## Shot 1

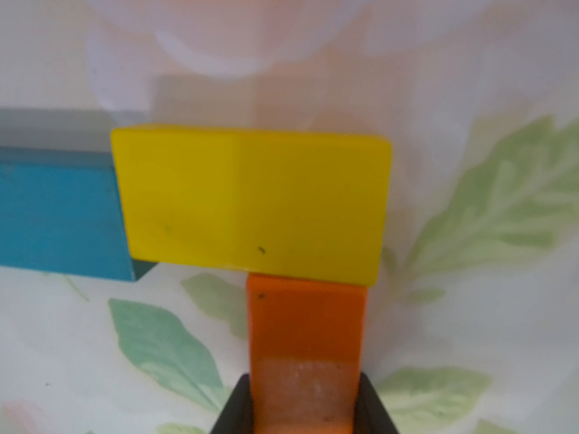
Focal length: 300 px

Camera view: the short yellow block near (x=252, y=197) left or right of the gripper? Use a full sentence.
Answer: To bring the tool in line with the short yellow block near (x=252, y=197), nudge it left.
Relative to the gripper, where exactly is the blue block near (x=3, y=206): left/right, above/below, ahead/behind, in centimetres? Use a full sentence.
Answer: Relative to the gripper's fingertips, the blue block near (x=3, y=206) is positioned 7.7 centimeters to the left, 5.4 centimeters up and 0.5 centimeters forward.
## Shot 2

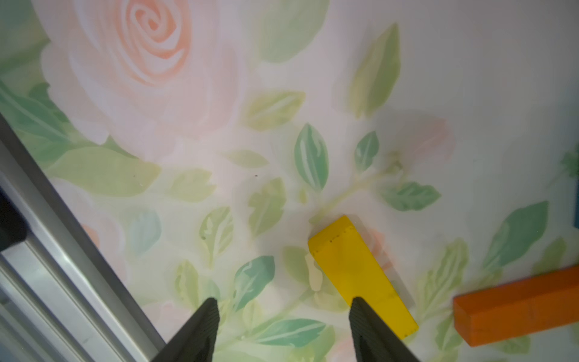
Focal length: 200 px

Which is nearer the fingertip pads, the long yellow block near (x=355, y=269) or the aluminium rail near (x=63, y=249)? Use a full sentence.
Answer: Among the long yellow block near (x=355, y=269) and the aluminium rail near (x=63, y=249), the end effector's fingertips are closer to the long yellow block.
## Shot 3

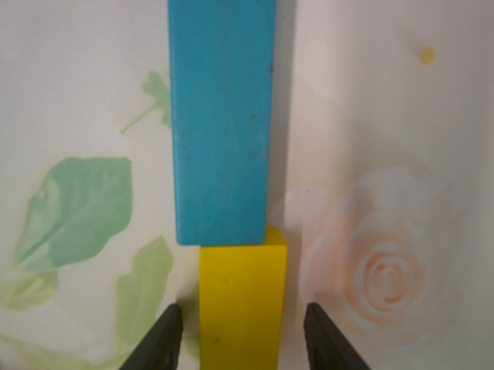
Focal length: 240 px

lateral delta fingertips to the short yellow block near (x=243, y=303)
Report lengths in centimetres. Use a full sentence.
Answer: The lateral offset of the short yellow block near (x=243, y=303) from the gripper fingertips is 0.1 centimeters to the left.
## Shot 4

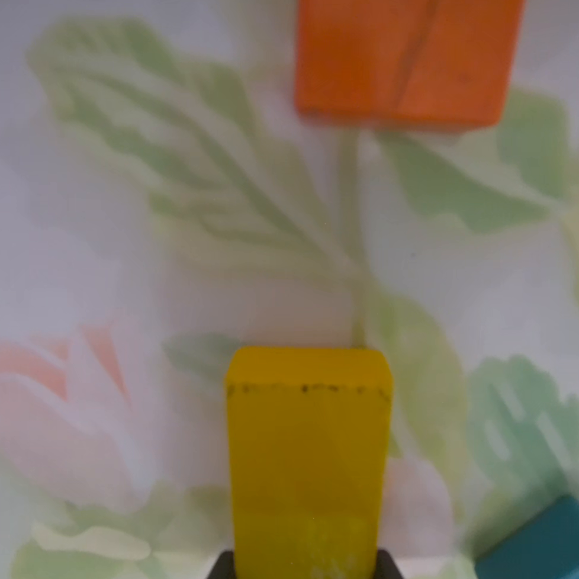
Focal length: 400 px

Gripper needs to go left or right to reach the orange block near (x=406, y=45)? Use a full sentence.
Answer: In this image, the orange block near (x=406, y=45) sits on the gripper's right.
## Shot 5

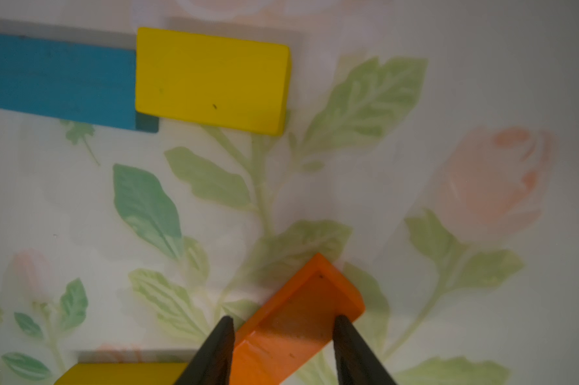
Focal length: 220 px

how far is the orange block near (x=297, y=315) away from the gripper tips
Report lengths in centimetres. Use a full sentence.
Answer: The gap from the gripper tips to the orange block near (x=297, y=315) is around 0.5 centimeters.
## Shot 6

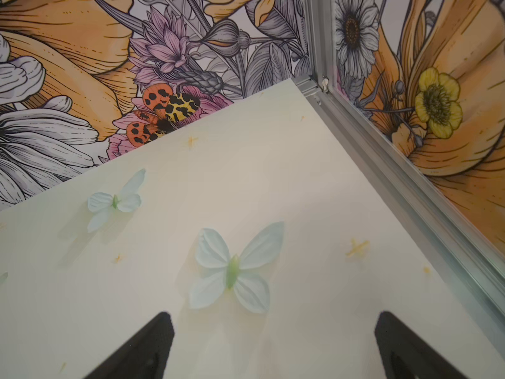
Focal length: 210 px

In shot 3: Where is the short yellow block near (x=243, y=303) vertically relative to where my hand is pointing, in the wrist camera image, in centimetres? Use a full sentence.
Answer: To line the gripper up with the short yellow block near (x=243, y=303) in its own frame, it must move 1.3 centimeters up.
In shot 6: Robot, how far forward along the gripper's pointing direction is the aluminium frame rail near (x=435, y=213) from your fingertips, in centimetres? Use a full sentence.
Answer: Along the tool axis, the aluminium frame rail near (x=435, y=213) sits beyond the tool tip by 13.0 centimeters.
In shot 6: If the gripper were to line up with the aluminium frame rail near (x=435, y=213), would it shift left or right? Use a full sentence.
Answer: Relative to my fingers, the aluminium frame rail near (x=435, y=213) is on my right.
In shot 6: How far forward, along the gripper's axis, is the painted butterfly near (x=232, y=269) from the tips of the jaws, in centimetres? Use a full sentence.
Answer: Along the tool axis, the painted butterfly near (x=232, y=269) sits beyond the tool tip by 10.2 centimeters.
